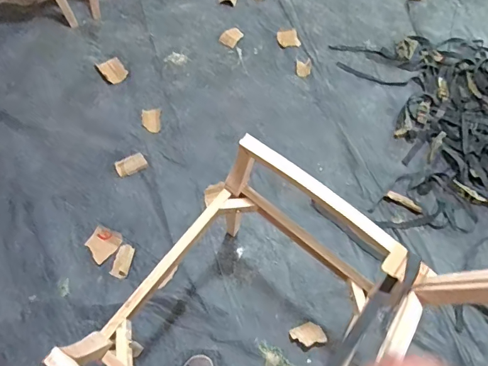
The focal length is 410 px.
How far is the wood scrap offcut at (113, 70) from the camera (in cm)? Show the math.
Edge pixels: (105, 61), (121, 82)
True size ≈ 11.1 cm
Apparent size = √((121 − 105)² + (82 − 61)²) = 26 px
Depth = focal length × true size ÷ apparent size = 410 × 11.1 ÷ 26 = 175.0 cm
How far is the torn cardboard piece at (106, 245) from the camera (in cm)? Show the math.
Edge pixels: (119, 233), (96, 264)
True size ≈ 13.4 cm
Apparent size = √((119 − 96)² + (264 − 233)²) = 39 px
Depth = focal length × true size ÷ apparent size = 410 × 13.4 ÷ 39 = 140.9 cm
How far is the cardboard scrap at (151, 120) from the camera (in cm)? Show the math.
Edge pixels: (152, 108), (152, 133)
True size ≈ 9.6 cm
Apparent size = 133 − 108 = 25 px
Depth = focal length × true size ÷ apparent size = 410 × 9.6 ÷ 25 = 157.4 cm
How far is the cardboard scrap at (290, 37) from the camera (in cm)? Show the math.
Edge pixels: (276, 38), (298, 38)
True size ≈ 9.7 cm
Apparent size = 298 − 276 = 22 px
Depth = focal length × true size ÷ apparent size = 410 × 9.7 ÷ 22 = 180.8 cm
